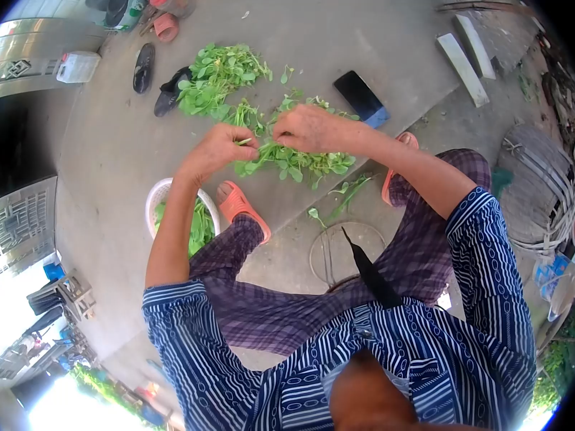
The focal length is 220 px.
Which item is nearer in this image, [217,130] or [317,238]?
[217,130]

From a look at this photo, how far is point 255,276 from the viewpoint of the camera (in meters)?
0.835

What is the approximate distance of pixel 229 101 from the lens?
0.582m

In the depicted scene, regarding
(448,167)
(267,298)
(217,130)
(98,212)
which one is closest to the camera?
(448,167)

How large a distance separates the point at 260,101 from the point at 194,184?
410mm

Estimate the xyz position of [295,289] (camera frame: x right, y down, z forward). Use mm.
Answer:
(33, 284, 820)

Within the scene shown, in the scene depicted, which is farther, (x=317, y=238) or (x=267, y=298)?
(x=317, y=238)

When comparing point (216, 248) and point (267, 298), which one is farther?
point (216, 248)

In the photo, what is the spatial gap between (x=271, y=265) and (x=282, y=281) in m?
0.081

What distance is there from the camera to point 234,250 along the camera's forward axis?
493 millimetres

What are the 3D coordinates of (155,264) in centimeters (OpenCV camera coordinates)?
(-17.3, 6.3, 24.6)

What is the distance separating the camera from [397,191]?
53.7 cm

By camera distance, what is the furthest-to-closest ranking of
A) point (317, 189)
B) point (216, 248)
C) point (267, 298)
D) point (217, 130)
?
point (317, 189) > point (216, 248) > point (267, 298) > point (217, 130)

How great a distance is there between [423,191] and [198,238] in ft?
1.923

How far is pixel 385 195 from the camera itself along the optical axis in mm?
633

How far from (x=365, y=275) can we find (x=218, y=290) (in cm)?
26.7

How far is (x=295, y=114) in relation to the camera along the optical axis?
267mm

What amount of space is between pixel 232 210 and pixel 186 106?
34.9 cm

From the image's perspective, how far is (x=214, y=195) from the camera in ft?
2.161

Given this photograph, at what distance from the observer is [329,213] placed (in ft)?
2.268

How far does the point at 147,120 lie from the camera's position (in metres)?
0.628

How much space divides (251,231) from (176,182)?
1.191 feet

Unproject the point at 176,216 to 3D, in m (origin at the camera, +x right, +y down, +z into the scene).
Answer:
(-0.143, 0.001, 0.261)
